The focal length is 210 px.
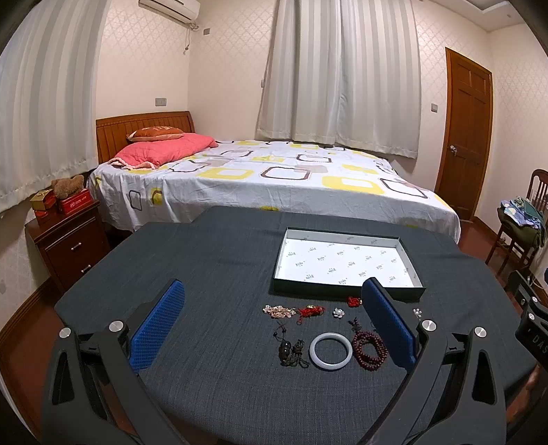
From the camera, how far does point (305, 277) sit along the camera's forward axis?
1.451ft

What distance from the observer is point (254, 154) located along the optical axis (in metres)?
1.421

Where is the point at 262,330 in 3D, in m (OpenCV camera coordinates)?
(-0.019, 0.180, 0.326)

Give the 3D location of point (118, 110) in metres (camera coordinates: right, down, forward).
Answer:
(-1.233, -0.887, 1.195)

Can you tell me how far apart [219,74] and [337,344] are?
249.4 cm

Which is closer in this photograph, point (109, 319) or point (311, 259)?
point (109, 319)

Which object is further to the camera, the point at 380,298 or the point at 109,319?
the point at 109,319

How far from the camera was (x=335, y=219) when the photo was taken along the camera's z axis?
0.738 meters

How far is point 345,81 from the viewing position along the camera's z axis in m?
1.639

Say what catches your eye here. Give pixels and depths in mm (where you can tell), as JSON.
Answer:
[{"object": "tray", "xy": [346, 292], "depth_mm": 380}, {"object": "white bangle", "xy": [330, 351]}, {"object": "tangled cord necklace", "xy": [292, 351]}]

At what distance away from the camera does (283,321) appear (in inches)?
13.50

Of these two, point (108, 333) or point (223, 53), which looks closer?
point (108, 333)

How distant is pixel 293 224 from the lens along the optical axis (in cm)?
69.6

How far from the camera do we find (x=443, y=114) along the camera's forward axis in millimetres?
1532

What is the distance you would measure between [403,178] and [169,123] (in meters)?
2.489

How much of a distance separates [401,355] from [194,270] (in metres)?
0.454

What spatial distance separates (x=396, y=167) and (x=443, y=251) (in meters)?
1.720

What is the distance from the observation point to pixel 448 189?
1.859 metres
